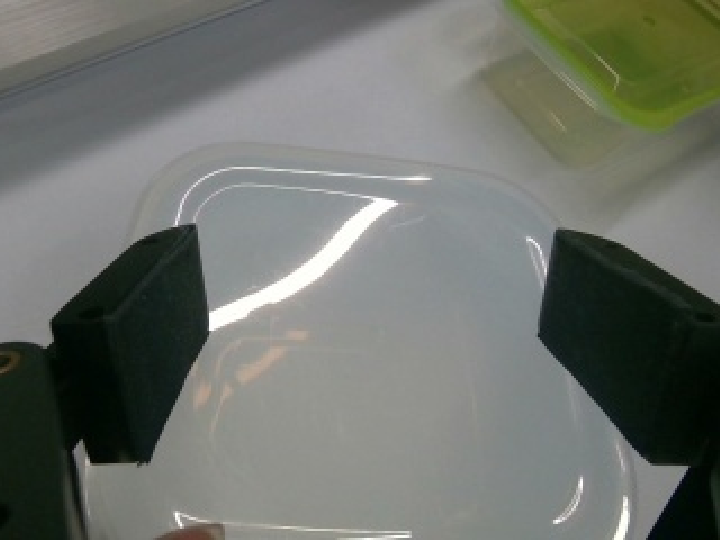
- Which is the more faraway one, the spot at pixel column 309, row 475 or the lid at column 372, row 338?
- the lid at column 372, row 338
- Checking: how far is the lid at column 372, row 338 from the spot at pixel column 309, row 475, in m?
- roughly 0.055m
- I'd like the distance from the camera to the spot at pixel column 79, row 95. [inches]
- roughly 8.4in
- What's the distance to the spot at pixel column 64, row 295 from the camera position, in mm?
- roughly 170mm
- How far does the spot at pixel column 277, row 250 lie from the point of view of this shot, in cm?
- roughly 19.7cm
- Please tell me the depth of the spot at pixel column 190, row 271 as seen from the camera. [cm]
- roughly 9.7cm
